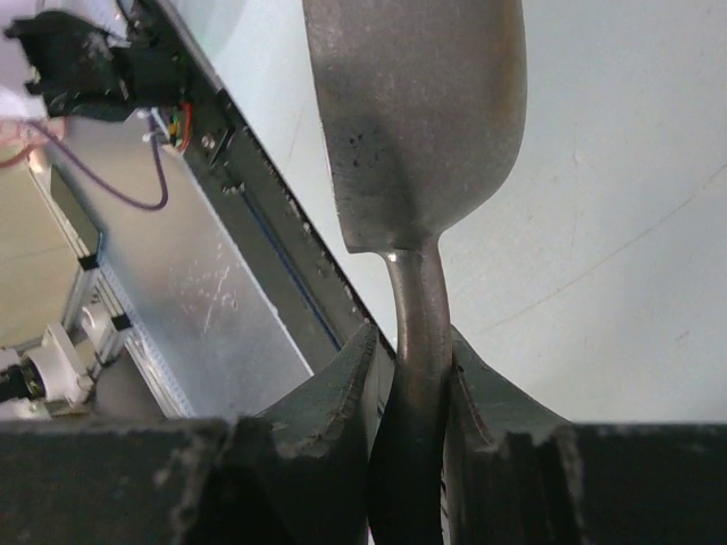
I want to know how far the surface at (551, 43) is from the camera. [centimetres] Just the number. 29.7
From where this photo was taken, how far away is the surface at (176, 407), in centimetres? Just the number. 85.5
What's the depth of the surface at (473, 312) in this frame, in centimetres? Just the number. 39.8
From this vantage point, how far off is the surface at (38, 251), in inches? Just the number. 67.0
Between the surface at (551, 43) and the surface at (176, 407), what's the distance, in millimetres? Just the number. 797
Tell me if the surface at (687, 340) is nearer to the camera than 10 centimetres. no
